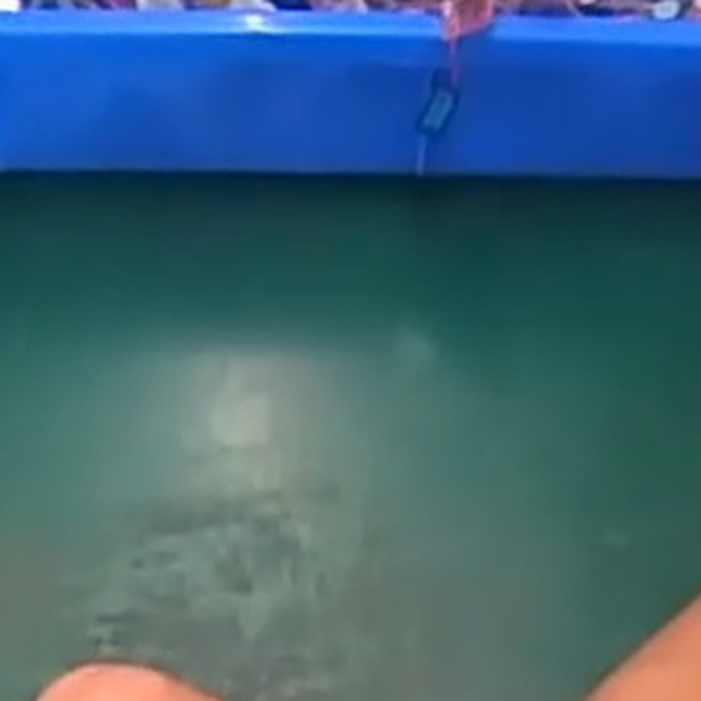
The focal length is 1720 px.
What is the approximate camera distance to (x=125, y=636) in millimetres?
404

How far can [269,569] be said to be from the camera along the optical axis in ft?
1.372

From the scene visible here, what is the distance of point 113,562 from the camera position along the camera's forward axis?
0.418m

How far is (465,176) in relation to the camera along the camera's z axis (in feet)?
1.704

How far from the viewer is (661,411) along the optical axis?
469mm

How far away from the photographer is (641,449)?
45.7 cm

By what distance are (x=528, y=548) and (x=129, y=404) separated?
0.110 metres

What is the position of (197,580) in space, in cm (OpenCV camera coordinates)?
(-3.6, 5.4, 41.5)

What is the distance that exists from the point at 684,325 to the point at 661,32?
84 mm

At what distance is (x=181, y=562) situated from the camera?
419mm

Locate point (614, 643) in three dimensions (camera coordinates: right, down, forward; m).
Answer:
(0.062, 0.069, 0.414)

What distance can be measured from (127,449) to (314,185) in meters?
0.116

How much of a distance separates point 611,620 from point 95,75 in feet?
0.668

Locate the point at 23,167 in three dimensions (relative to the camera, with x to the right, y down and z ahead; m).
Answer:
(-0.097, -0.054, 0.506)

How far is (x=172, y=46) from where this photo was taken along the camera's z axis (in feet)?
1.548

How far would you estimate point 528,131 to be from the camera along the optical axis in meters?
0.492

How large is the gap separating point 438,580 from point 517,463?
47 millimetres

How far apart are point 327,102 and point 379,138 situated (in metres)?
0.022
